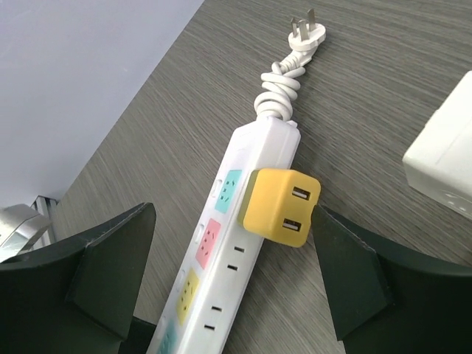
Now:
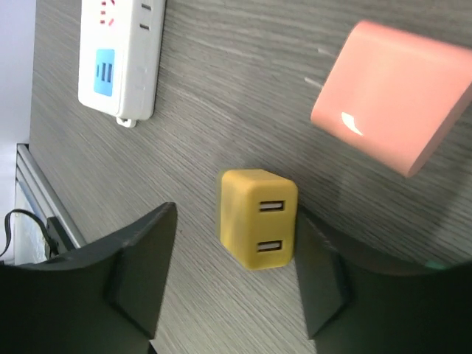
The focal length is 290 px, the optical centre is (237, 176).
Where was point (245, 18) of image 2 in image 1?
hidden
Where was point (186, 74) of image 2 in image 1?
[290, 300]
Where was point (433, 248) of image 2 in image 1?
out of view
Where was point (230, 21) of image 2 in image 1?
hidden
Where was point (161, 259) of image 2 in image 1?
on the gripper
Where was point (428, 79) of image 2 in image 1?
out of view
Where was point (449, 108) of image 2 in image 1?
out of view
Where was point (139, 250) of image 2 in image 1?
on the gripper
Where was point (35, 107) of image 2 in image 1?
[81, 182]
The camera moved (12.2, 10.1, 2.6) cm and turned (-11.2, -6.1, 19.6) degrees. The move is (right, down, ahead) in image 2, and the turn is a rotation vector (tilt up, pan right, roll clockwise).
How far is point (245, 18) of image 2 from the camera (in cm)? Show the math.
Match in image 1: hidden, so can't triangulate
Depth by eye ≈ 16.5 cm
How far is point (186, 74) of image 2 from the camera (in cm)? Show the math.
Match in image 1: (290, 300)
Lens distortion: small
Corrected for the turn = (290, 300) rotated by (11.2, 6.1, -19.6) degrees = (347, 212)
Shift in x = 347 - 186 = 161 px
Pixels from centre = 347 - 237 = 110 px
Depth = (focal length · move right - pixels from centre · move ahead) / shift = (290 · 12.2 - 110 · 2.6) / 161 = (3538 - 286) / 161 = 3252 / 161 = 20.2 cm
